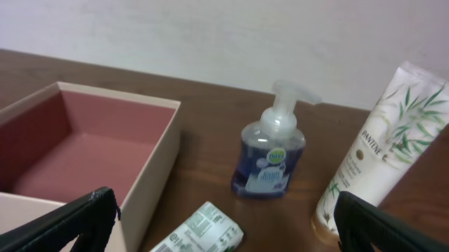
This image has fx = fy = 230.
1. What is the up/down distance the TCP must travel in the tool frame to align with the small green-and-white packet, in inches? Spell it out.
Five inches down
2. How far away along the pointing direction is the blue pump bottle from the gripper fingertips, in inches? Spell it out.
Six inches
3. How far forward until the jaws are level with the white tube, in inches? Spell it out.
Four inches
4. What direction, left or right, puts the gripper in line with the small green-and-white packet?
Left
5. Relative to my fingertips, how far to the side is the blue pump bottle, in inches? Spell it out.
Two inches right
